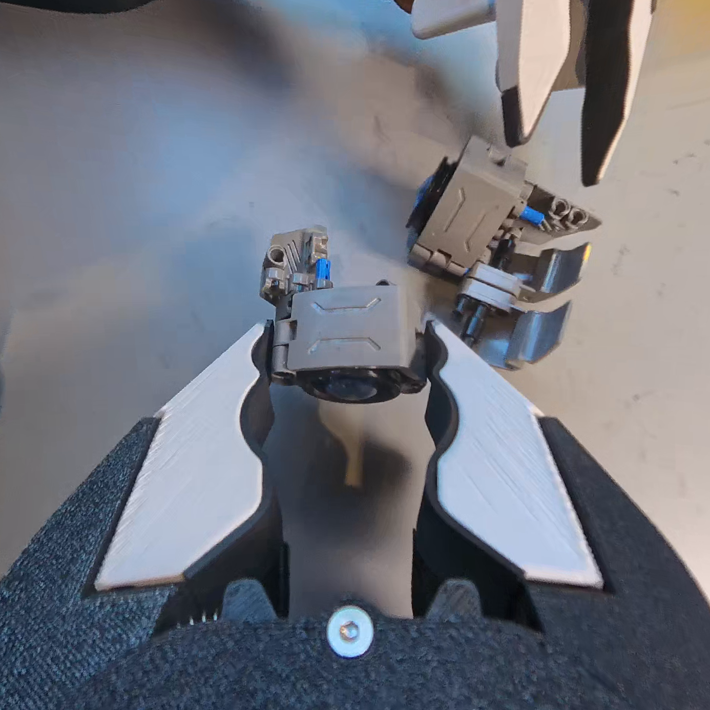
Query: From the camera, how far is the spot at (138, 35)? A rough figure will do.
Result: around 0.25 meters
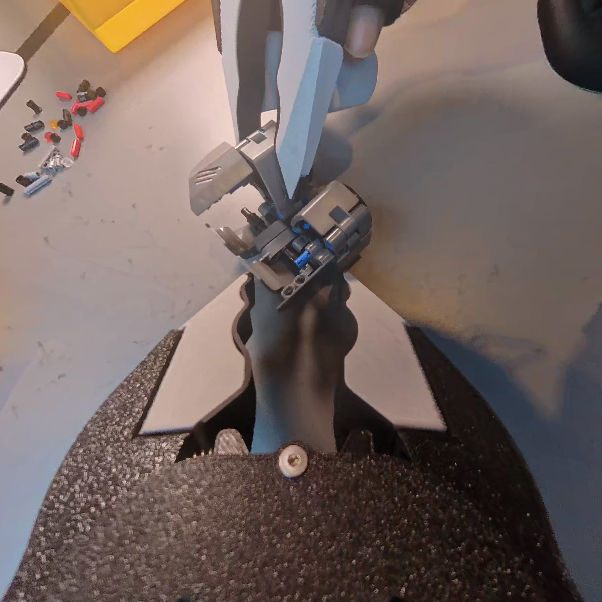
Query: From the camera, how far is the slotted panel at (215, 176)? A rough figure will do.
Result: around 0.13 meters
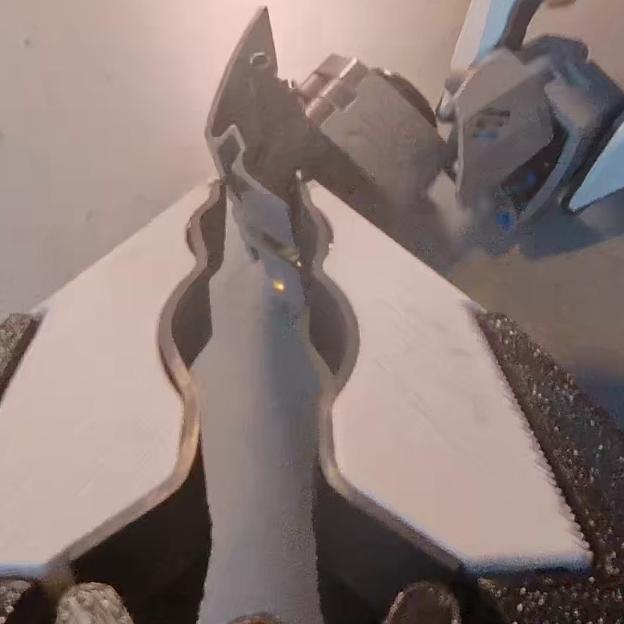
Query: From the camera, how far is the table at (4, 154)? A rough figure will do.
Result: around 0.23 meters
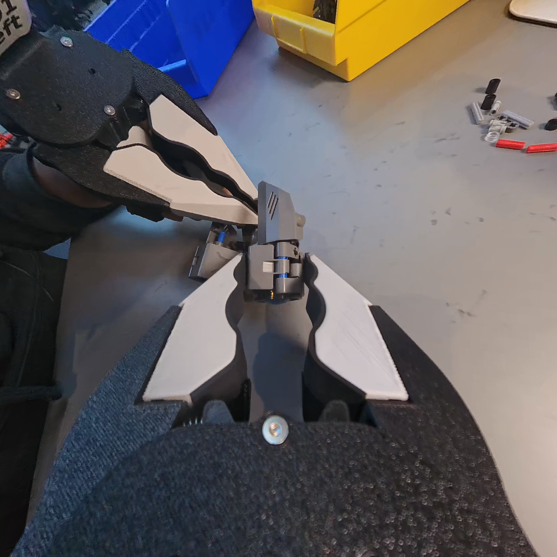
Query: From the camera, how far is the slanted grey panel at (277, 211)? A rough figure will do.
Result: around 0.13 meters
